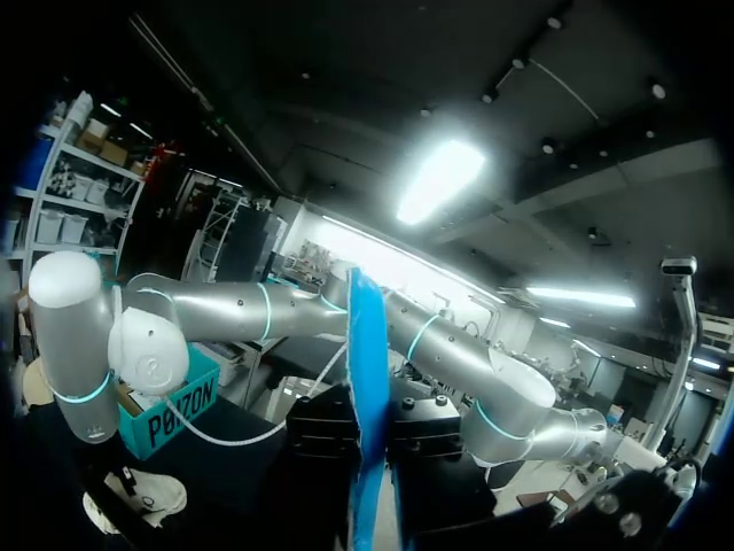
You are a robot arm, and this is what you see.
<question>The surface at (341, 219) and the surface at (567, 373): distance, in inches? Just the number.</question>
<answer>221.7</answer>
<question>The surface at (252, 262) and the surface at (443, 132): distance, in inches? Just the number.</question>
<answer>83.2</answer>
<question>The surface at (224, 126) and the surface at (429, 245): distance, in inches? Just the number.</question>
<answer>178.6</answer>
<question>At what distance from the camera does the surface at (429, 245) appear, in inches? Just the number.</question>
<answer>205.8</answer>
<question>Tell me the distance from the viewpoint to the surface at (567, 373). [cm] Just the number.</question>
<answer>316.6</answer>
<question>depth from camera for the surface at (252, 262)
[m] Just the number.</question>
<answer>1.593</answer>
